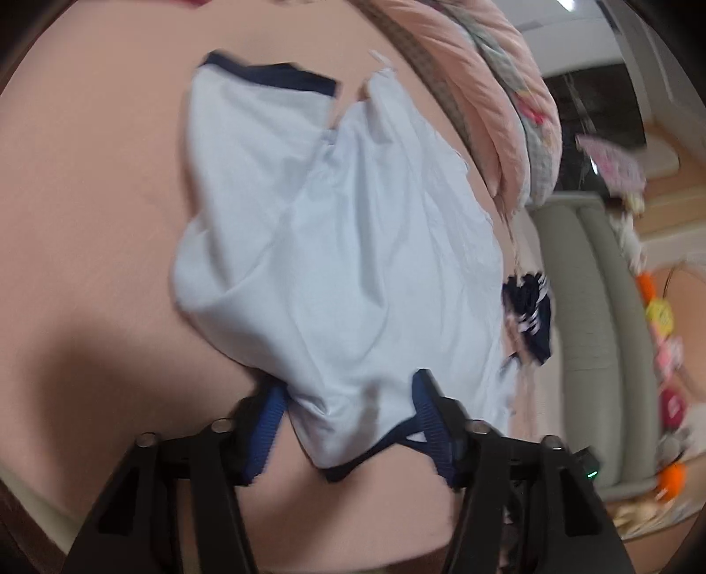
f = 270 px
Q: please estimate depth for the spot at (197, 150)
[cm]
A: about 9.8cm
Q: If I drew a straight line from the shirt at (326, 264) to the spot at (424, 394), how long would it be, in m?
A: about 0.079m
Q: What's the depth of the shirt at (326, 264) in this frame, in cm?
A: about 13.9cm
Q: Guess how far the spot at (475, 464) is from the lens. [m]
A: about 0.061m
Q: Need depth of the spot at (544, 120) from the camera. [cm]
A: about 45.6cm
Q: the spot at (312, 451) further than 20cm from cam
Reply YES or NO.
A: NO
